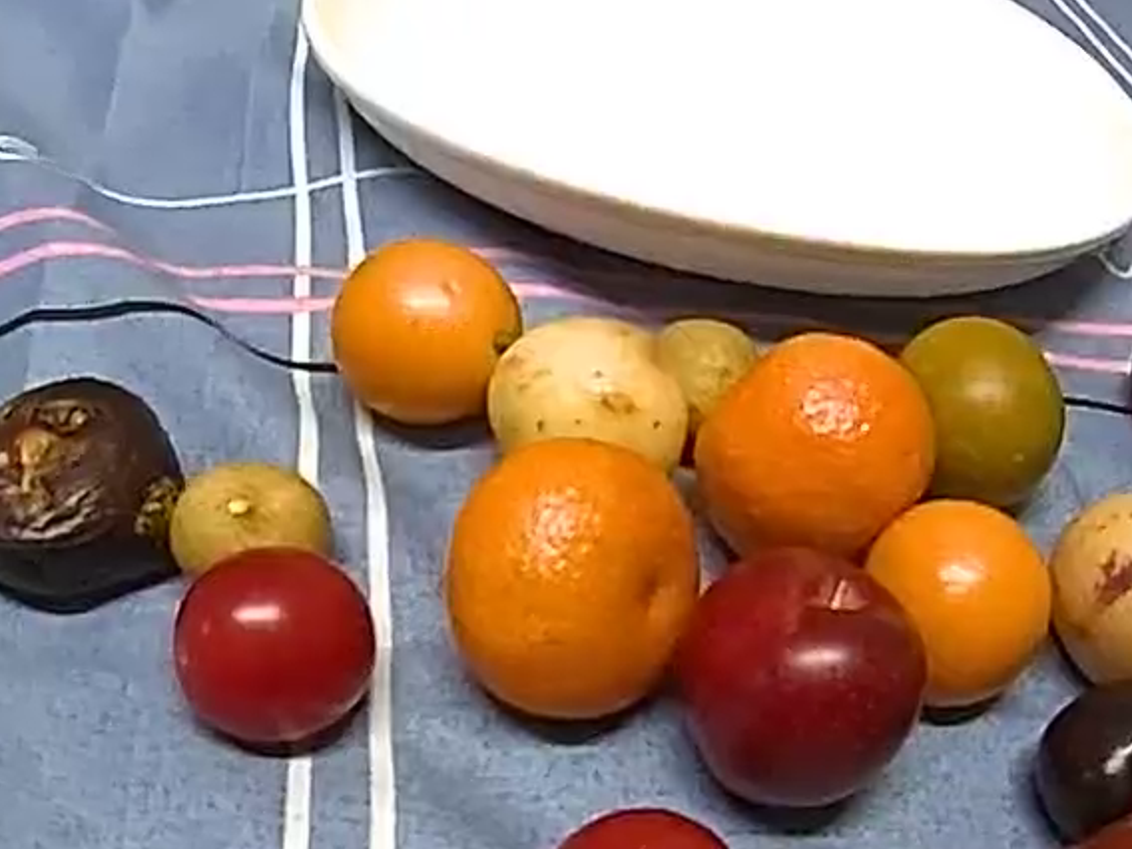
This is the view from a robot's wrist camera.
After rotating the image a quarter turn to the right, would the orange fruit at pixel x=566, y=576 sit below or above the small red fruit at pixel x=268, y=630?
Below.
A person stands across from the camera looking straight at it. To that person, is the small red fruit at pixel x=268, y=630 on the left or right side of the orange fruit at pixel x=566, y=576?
Right.
